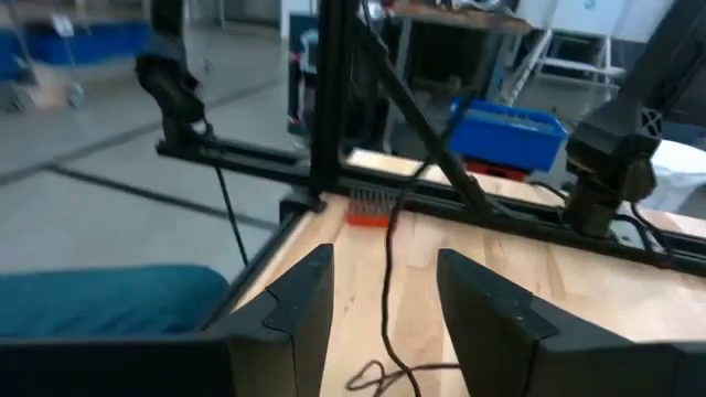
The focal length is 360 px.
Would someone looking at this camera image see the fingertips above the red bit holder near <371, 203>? No.
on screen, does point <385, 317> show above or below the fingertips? In the camera image, point <385, 317> is below the fingertips.
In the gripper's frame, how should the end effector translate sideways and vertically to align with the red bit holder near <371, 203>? You'd move 1.0 cm right and 11.5 cm down.
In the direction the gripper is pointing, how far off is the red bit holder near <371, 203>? 34.7 cm ahead.
